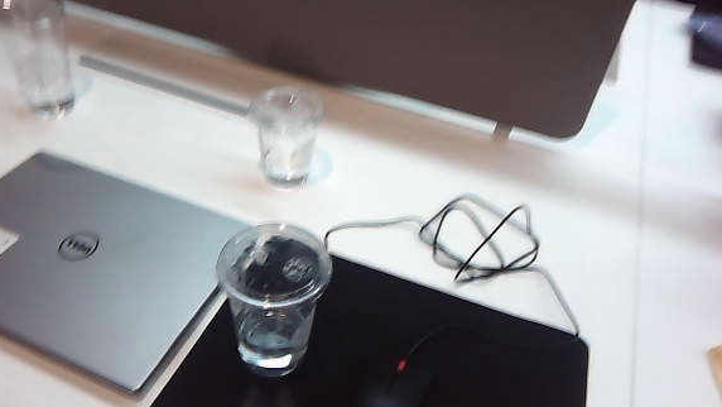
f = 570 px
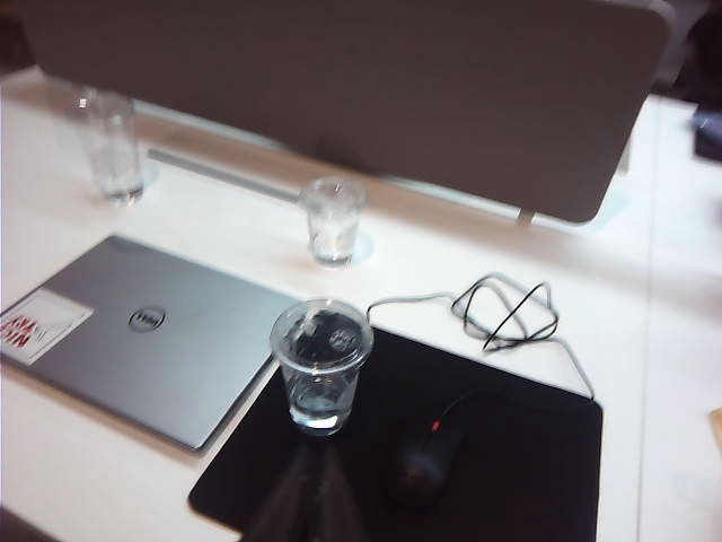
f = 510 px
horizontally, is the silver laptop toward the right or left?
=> left
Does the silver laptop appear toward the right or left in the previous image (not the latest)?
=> left
